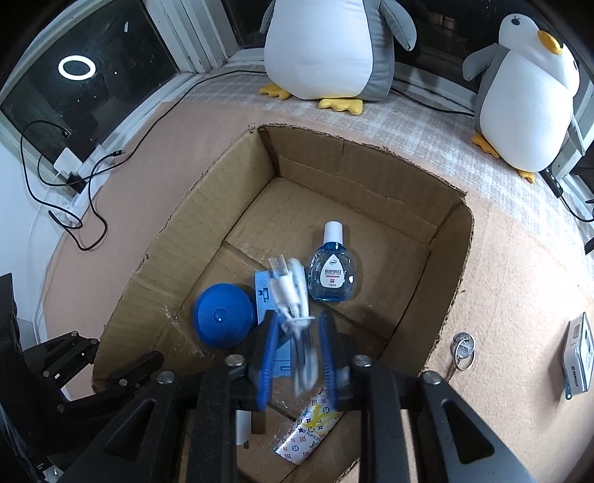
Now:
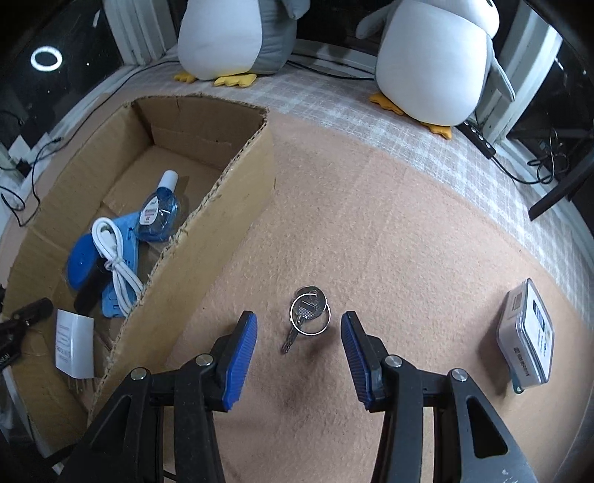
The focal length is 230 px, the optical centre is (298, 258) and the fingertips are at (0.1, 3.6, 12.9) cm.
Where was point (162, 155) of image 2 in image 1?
[299, 193]
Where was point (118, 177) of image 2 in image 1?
[243, 214]
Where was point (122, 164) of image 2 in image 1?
[247, 198]
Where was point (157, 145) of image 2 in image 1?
[285, 178]
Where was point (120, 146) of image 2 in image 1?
[245, 179]
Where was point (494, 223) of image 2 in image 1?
[564, 263]
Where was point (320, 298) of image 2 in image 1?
[471, 341]
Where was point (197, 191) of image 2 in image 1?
[364, 245]
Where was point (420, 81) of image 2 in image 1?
[522, 135]
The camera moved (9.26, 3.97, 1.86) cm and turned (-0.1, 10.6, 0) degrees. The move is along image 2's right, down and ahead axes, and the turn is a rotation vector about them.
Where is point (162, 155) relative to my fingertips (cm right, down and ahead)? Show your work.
In image 1: (299, 193)
Lens distortion: too large to triangulate
Depth ≈ 17.2 cm
Right of the camera ≈ -12.7 cm
Down from the camera ≈ -9.6 cm
Offset = (right, down, depth) − fingertips = (-12.7, -9.6, 17.2) − (0.1, 3.6, 12.9) = (-12.8, -13.2, 4.3) cm
If I closed now, would that point be between the fingertips? no
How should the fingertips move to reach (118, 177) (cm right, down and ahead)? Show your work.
In image 1: (243, 214)
Lens distortion: too large to triangulate
Depth ≈ 16.3 cm
Right of the camera ≈ -17.6 cm
Down from the camera ≈ -7.9 cm
Offset = (right, down, depth) − fingertips = (-17.6, -7.9, 16.3) − (0.1, 3.6, 12.9) = (-17.7, -11.5, 3.4) cm
If I closed now, would that point be between the fingertips? no
